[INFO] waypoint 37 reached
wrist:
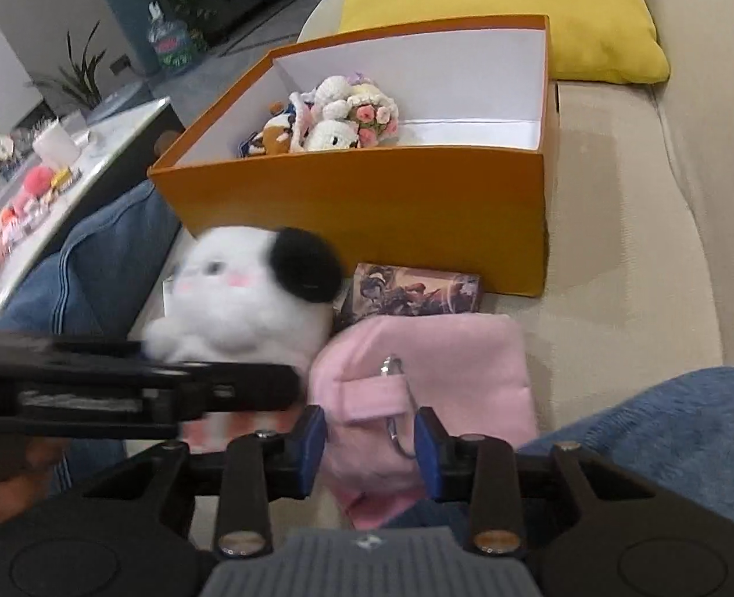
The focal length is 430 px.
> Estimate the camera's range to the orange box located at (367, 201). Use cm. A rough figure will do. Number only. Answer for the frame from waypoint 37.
25
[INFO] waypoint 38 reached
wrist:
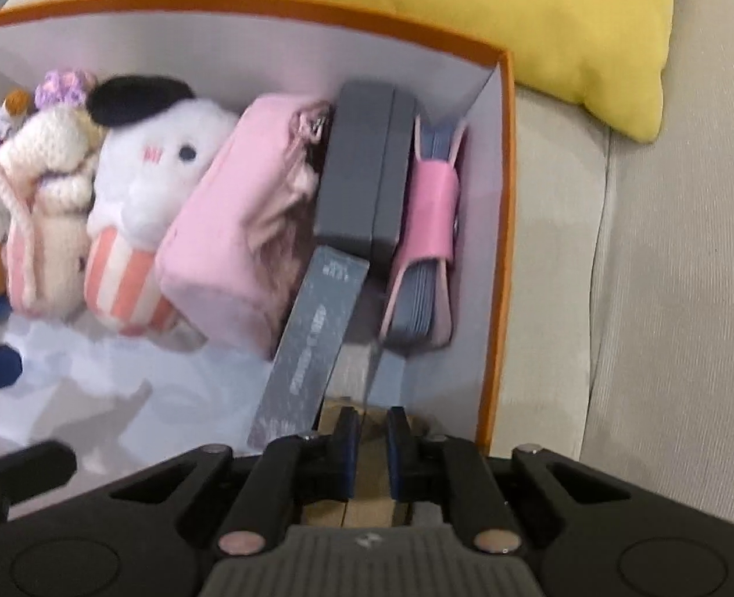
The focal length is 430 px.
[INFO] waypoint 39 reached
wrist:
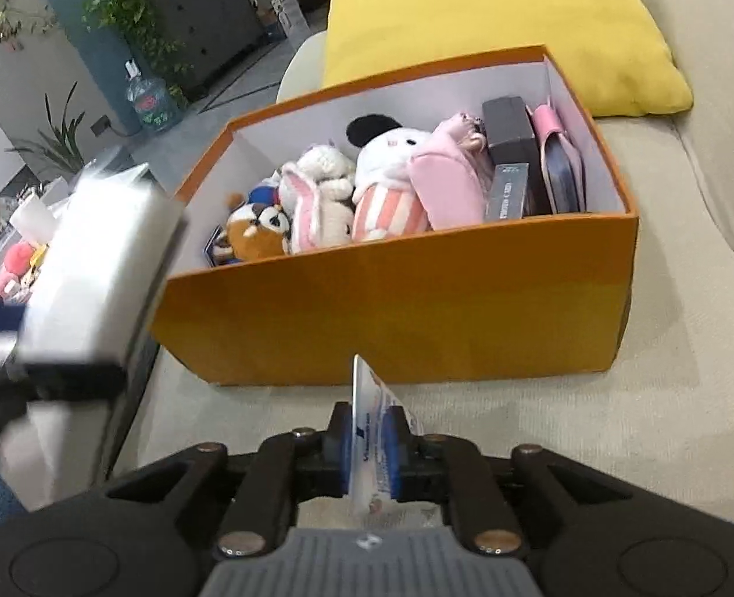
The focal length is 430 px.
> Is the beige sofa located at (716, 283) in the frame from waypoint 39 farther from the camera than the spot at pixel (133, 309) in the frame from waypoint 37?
Nope
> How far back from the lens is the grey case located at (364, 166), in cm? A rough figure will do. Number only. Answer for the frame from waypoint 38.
17
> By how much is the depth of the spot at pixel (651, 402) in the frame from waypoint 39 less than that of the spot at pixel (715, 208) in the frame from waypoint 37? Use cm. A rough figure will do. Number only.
7
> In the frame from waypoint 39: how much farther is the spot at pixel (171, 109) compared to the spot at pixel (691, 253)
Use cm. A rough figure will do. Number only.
251
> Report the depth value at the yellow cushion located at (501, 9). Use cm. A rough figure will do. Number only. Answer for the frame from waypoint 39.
41
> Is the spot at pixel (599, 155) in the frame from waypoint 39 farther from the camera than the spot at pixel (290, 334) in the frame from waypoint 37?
Yep
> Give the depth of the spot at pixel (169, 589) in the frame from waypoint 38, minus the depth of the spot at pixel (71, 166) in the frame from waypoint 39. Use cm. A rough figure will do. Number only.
-207
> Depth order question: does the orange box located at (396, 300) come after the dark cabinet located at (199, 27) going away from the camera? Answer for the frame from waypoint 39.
Nope
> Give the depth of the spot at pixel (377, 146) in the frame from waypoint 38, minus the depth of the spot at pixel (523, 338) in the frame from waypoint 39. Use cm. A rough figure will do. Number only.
-5
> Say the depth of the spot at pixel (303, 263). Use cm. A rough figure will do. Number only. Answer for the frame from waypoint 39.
21
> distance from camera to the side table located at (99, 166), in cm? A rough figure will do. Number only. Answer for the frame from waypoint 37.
74
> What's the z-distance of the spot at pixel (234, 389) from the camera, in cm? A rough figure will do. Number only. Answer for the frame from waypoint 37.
14
